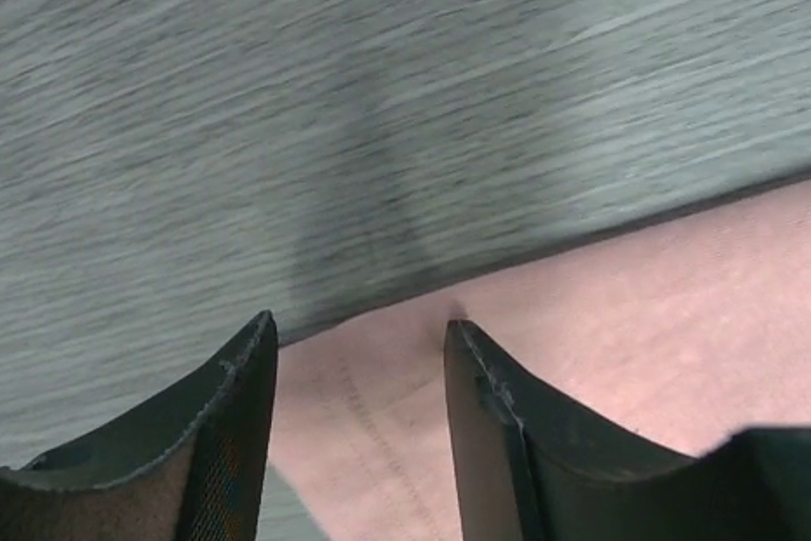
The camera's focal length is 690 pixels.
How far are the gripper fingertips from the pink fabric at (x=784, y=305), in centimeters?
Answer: 8.8 cm.
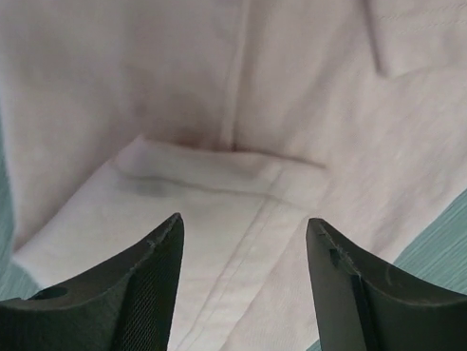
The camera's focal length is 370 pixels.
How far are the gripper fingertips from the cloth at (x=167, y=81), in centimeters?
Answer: 7.2 cm.
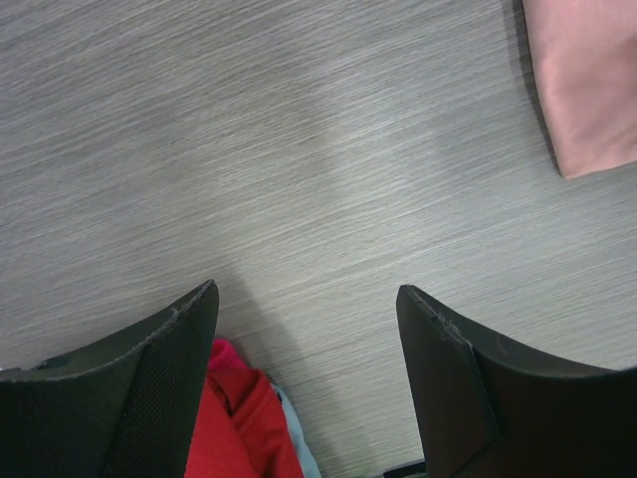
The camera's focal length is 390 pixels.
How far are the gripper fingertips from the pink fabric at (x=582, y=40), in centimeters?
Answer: 25.8 cm.
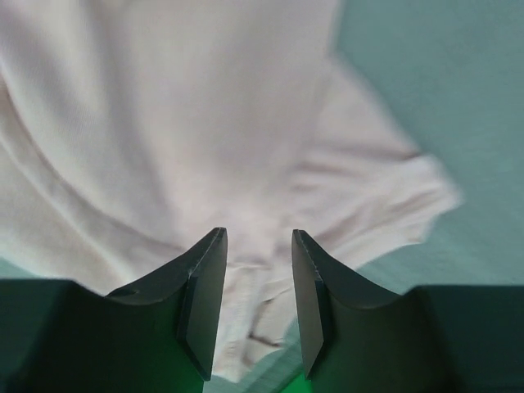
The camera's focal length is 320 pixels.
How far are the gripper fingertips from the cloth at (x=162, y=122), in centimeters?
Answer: 8.1 cm.
